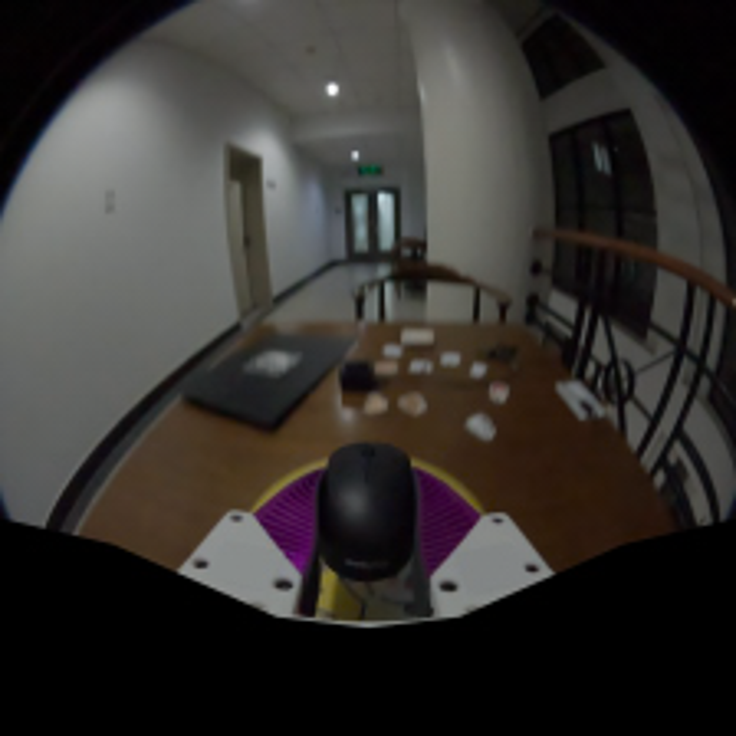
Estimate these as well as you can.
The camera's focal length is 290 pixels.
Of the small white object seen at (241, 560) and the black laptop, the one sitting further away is the black laptop.
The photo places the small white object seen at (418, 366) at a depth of 50 cm.
